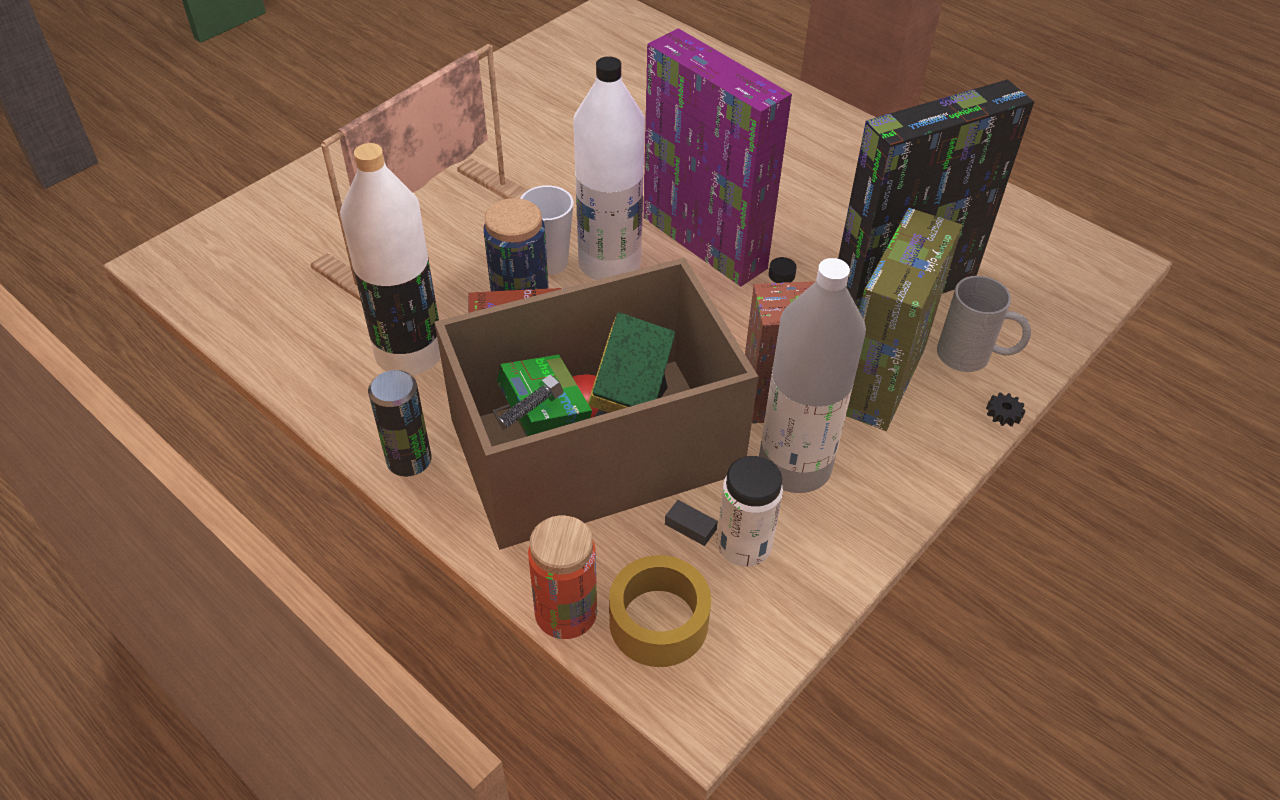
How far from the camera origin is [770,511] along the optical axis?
45.29 inches

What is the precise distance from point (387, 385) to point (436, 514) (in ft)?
0.528

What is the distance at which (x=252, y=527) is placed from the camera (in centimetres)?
67.9

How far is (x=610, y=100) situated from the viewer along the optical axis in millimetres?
1328

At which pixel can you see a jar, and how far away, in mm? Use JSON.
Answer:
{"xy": [515, 246], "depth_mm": 1374}

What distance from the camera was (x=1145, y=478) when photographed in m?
2.211

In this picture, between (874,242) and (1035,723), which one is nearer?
(874,242)

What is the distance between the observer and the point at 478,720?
6.096ft

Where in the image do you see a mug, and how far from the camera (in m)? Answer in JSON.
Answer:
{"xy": [975, 328], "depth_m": 1.365}

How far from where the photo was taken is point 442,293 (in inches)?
59.12

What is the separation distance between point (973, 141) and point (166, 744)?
60.66 inches

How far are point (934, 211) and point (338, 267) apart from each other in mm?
787

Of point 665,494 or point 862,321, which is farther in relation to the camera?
point 665,494

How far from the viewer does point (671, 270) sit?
4.260ft

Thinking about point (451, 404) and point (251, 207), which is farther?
point (251, 207)

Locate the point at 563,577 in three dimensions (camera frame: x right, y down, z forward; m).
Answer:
(-0.074, 0.171, 1.072)

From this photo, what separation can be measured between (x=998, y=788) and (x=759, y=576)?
84.9 centimetres

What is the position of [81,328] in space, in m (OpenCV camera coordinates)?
(-1.219, -0.156, 2.433)

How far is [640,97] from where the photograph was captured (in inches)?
71.10
